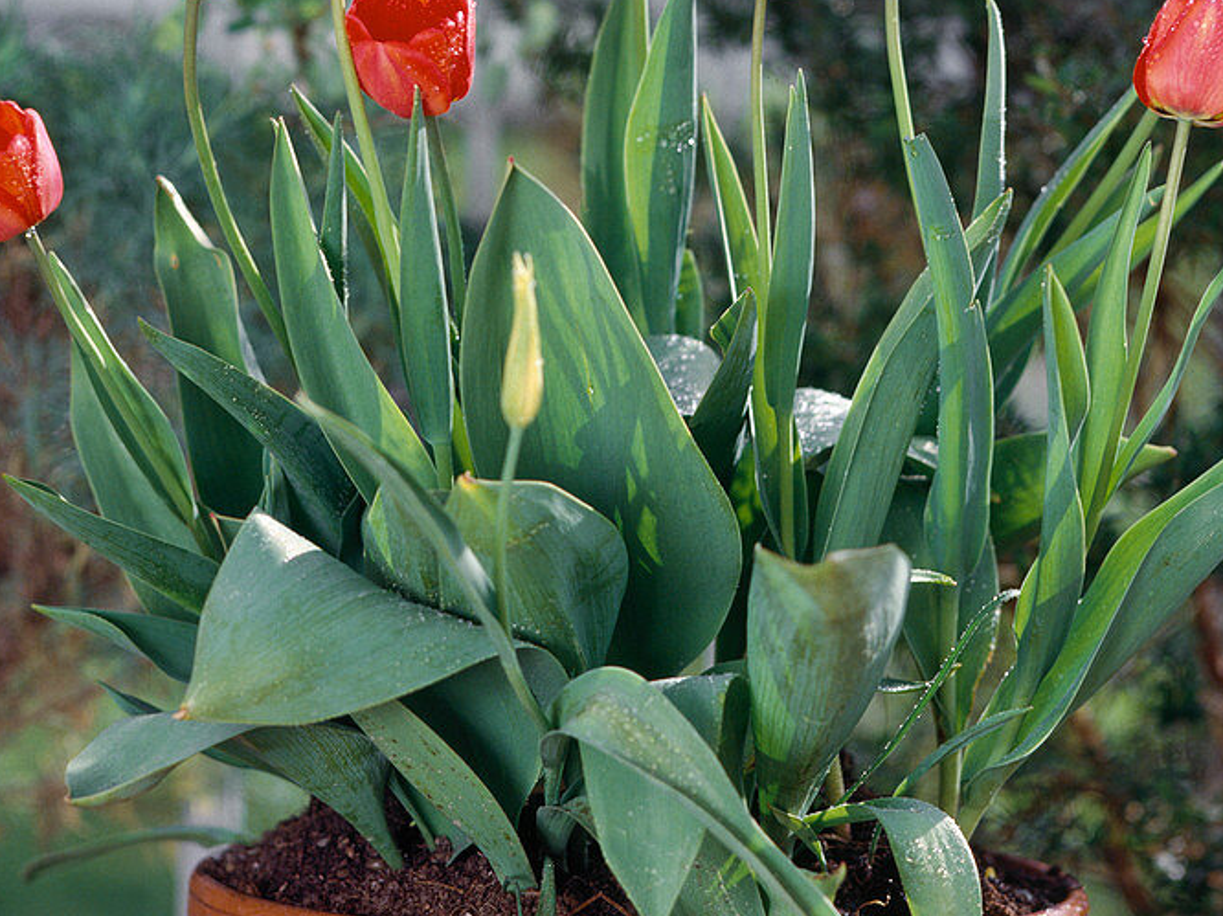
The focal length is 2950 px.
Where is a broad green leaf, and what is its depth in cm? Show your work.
Position in the image: (603, 428)
Edge pixels: (498, 199), (704, 647)
Apparent size = sqrt((704 - 498)**2 + (647 - 199)**2) = 493 px
Real size ~ 18.9 cm
Depth = focal length * real size / apparent size = 2950 * 18.9 / 493 = 113.1 cm
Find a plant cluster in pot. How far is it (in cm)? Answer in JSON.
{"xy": [628, 582], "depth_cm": 117.2}
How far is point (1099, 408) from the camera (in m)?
1.199
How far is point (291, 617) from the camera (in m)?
1.060
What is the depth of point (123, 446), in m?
1.244
